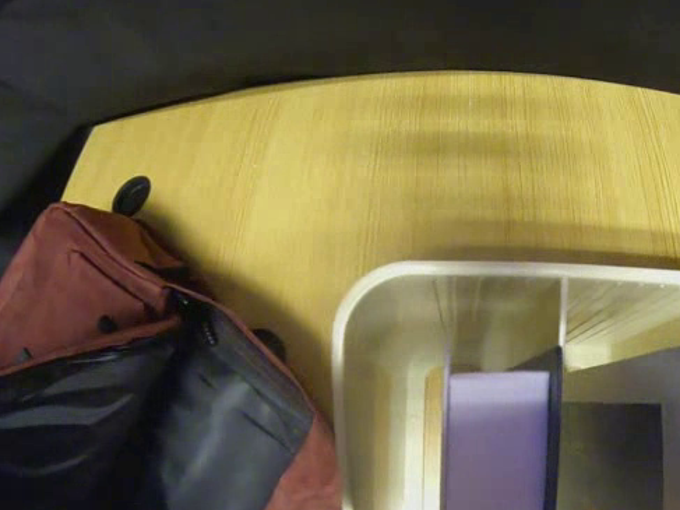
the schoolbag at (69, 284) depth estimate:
319mm
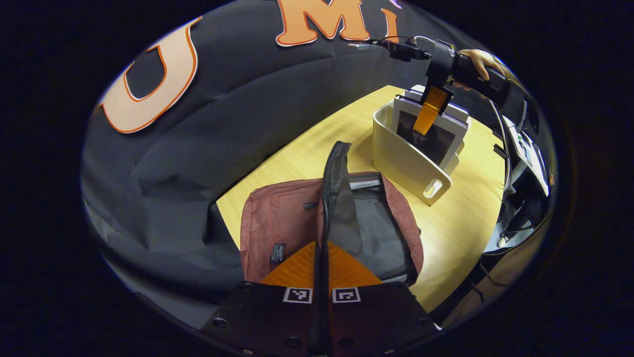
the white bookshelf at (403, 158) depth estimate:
320mm
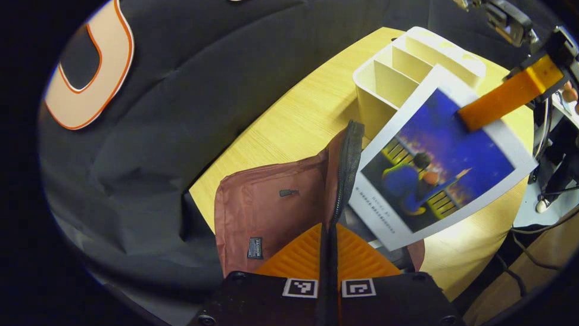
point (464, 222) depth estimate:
258mm
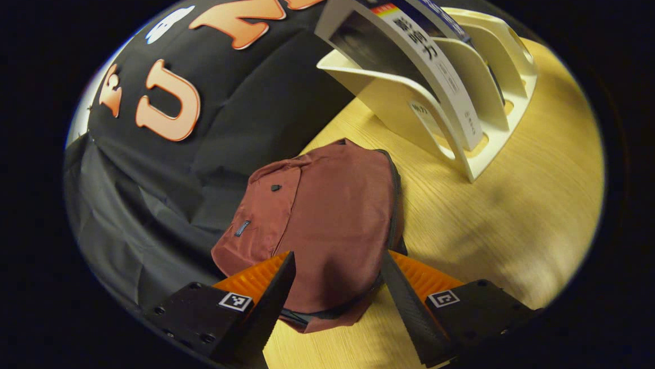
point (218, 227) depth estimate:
570mm
